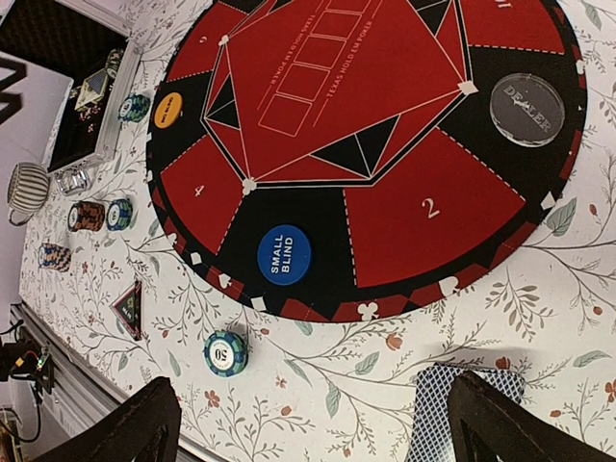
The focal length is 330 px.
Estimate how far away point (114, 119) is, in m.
0.401
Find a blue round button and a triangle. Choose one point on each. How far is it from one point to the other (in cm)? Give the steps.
Blue round button: at (285, 250), depth ≈ 26.0 cm
Triangle: at (372, 139), depth ≈ 24.9 cm
Difference across the image ≈ 11.2 cm
Depth difference = 26.0 - 24.9 = 1.1 cm
Straight-line distance = √(difference across the image² + depth difference²) = √(11.2² + 1.1²) = 11.3 cm
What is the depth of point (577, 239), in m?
0.176
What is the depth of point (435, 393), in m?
0.180
